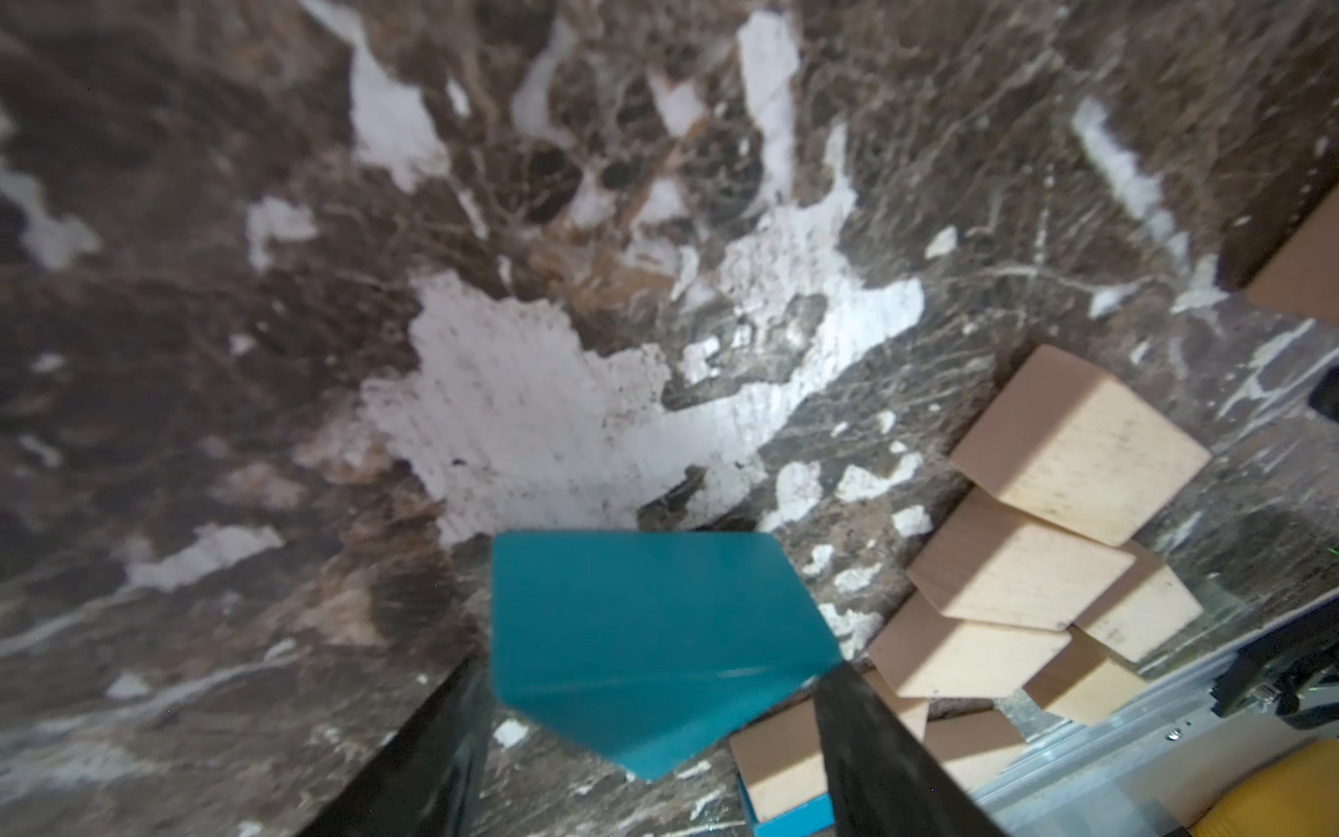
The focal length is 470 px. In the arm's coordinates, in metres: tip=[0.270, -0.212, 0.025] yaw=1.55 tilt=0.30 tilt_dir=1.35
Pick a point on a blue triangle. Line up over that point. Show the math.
Blue triangle: at (645, 624)
Spot straight below the gripper: (655, 683)
Gap right in the picture ≈ -0.004 m
Gap up in the picture ≈ 0.029 m
Picture right, in the arm's axes = (cos(yaw), sin(yaw)) = (cos(1.55), sin(1.55)) = (0.021, 1.000)
Picture up, in the arm's axes = (-sin(yaw), cos(yaw)) = (-1.000, 0.021)
Move = gap right · picture right + gap up · picture up = -0.004 · (0.021, 1.000) + 0.029 · (-1.000, 0.021) = (-0.029, -0.003) m
Goal = tip + move = (0.270, -0.212) + (-0.029, -0.003) = (0.241, -0.215) m
Length of the move = √((-0.029)² + (-0.003)²) = 0.029 m
Lined up before the move (within 0.02 m)? 0.029 ≥ 0.02, so no
